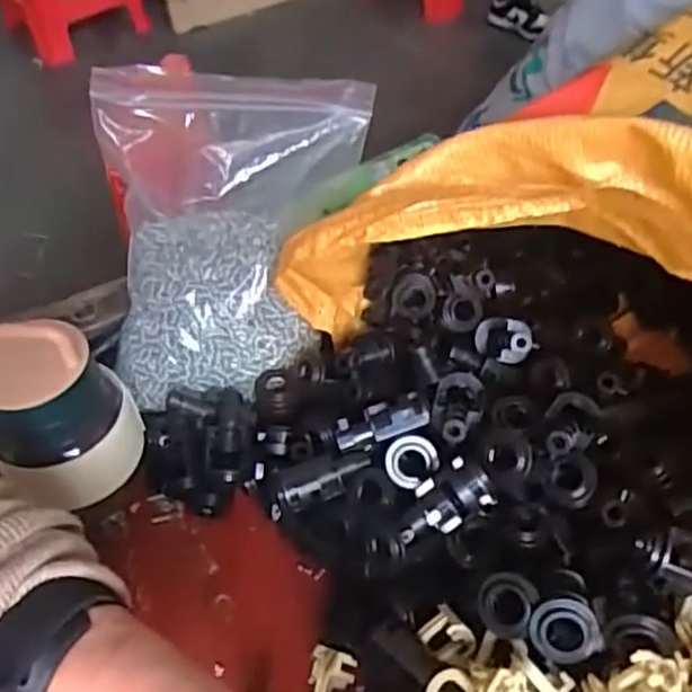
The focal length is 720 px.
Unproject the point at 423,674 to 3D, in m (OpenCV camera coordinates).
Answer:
(0.033, 0.142, 0.313)

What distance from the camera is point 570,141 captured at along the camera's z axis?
34.0 centimetres

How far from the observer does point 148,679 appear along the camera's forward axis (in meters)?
0.228

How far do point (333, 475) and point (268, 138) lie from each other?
0.214 m

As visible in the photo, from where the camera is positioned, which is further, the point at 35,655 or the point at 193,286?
the point at 193,286

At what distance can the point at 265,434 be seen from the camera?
414 millimetres

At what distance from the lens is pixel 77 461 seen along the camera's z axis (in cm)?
38.5

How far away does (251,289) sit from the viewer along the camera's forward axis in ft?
1.382

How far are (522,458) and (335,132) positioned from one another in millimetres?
235

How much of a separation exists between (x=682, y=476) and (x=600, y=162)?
0.514 feet

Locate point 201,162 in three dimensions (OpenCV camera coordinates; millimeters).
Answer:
(-91, -115, 453)

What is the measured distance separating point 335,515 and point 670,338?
10.47 inches

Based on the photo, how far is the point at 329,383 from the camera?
406mm

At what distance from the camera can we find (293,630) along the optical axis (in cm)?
38.0

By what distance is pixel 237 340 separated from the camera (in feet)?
1.396

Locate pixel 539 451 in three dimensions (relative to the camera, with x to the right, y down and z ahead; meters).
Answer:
(0.100, 0.055, 0.375)

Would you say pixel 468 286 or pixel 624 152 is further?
pixel 468 286

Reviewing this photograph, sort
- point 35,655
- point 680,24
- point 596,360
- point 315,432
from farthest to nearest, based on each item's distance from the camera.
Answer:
1. point 680,24
2. point 596,360
3. point 315,432
4. point 35,655

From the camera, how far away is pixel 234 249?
1.434 feet

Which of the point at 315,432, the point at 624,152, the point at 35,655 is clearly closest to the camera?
the point at 35,655

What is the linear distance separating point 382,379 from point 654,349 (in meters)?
0.202

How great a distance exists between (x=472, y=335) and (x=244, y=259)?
0.154 metres
